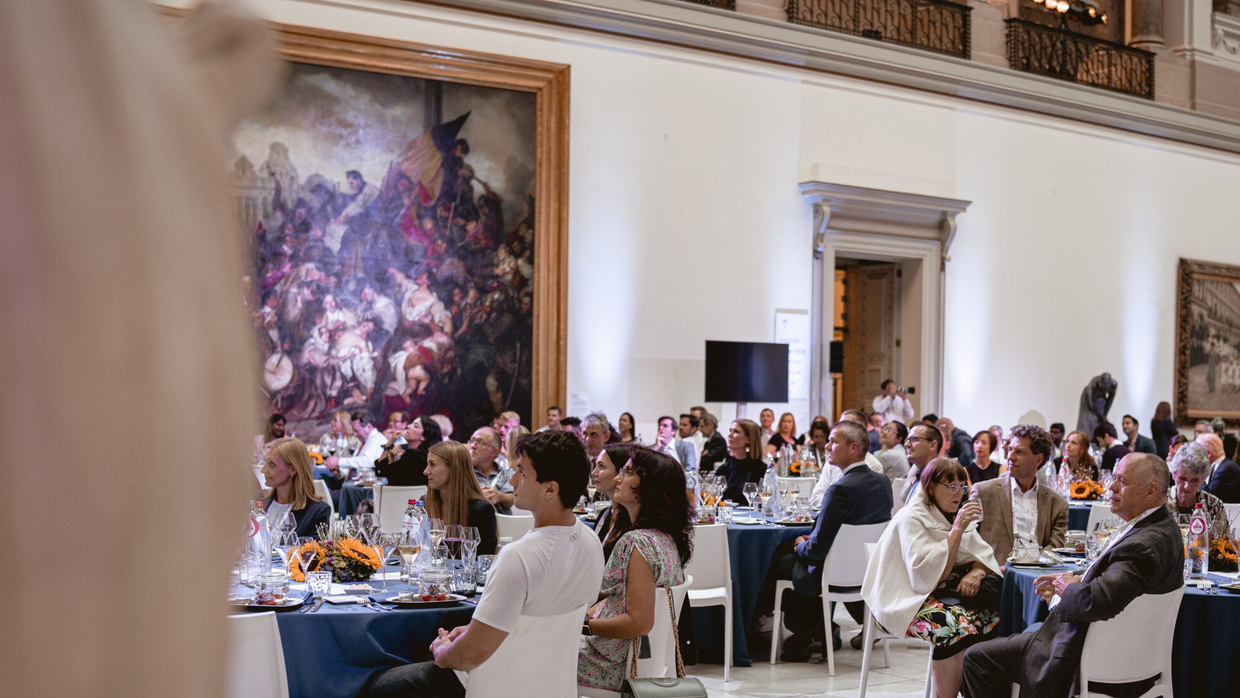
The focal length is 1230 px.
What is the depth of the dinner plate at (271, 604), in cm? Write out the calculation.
Edge pixels: (228, 602), (304, 602)
Real size ≈ 27.7 cm
Size in pixels = 304 − 228 = 76 px
Depth = focal length × real size ÷ size in pixels = 1230 × 27.7 ÷ 76 = 448.3 cm
